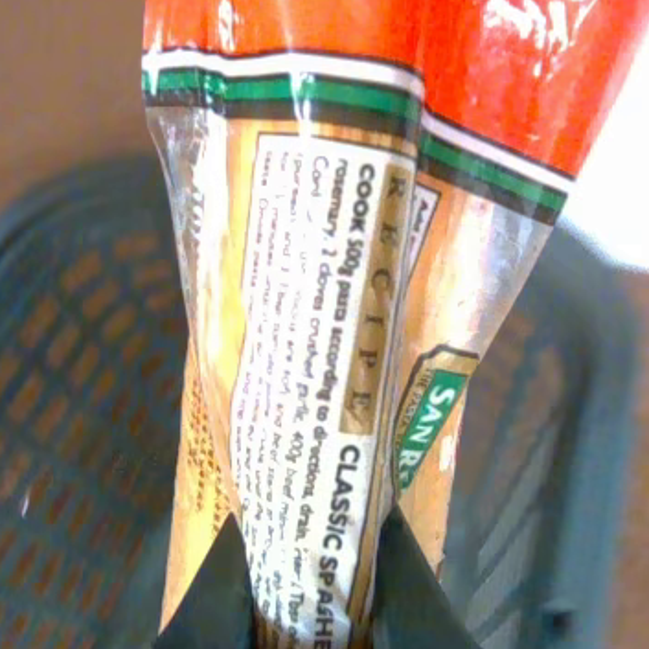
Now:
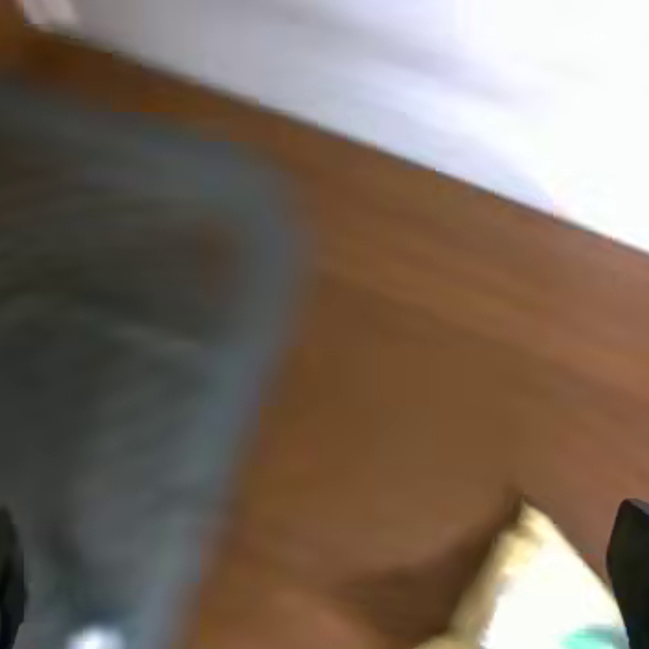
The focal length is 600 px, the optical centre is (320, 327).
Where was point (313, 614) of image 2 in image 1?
out of view
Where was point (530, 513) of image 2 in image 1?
out of view
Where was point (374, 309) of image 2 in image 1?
out of view
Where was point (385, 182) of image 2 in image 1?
out of view
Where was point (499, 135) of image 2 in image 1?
out of view
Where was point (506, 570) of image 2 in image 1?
out of view
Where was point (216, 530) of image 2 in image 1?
out of view
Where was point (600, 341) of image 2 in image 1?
out of view
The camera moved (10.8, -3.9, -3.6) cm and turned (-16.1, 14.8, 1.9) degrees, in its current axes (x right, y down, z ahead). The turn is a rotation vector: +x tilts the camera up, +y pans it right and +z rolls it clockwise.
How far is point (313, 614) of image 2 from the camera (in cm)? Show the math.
In image 1: out of view, so can't triangulate
Depth by eye: about 47.2 cm
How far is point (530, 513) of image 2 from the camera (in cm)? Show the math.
In image 1: out of view, so can't triangulate
Depth by eye: about 50.2 cm
